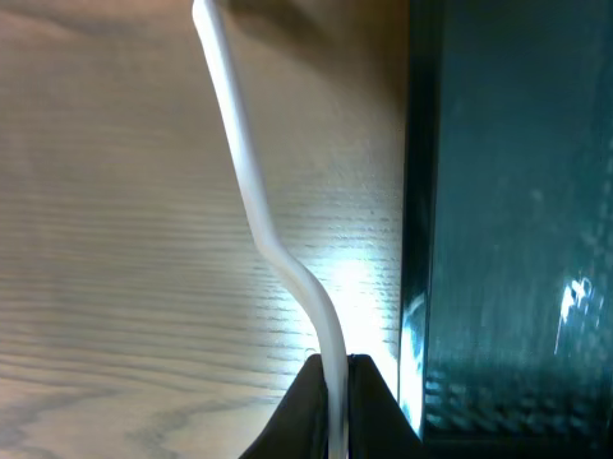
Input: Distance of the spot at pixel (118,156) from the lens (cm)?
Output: I'd say 19.6 cm.
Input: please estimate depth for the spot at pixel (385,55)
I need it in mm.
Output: The depth is 168 mm.
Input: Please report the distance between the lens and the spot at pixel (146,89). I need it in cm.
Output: It's roughly 18.5 cm from the lens.
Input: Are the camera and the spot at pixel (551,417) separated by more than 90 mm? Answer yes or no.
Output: Yes
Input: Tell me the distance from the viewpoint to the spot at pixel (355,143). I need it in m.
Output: The camera is 0.180 m from the spot at pixel (355,143).
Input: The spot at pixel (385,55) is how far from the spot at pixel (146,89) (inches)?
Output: It comes to 4.1 in.
